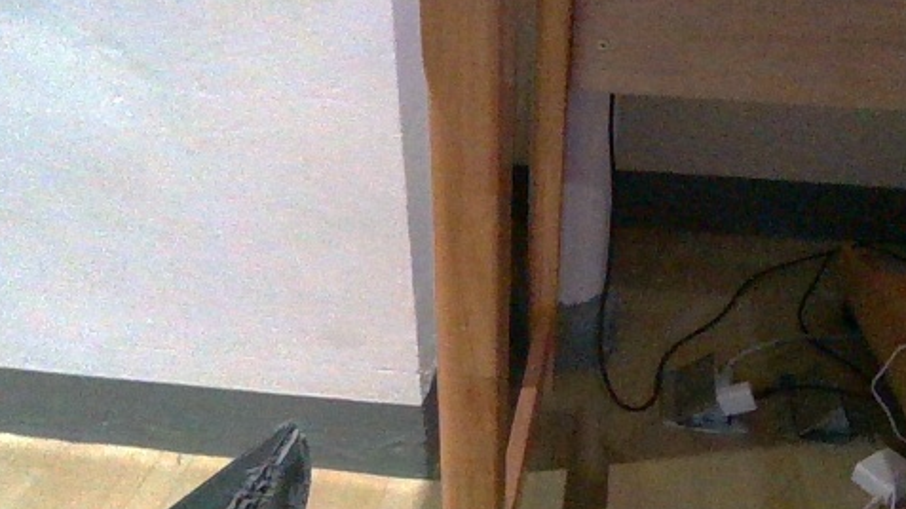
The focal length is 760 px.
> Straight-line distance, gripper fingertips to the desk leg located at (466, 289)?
30.8 cm
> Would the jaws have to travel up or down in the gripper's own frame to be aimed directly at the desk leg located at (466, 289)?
down
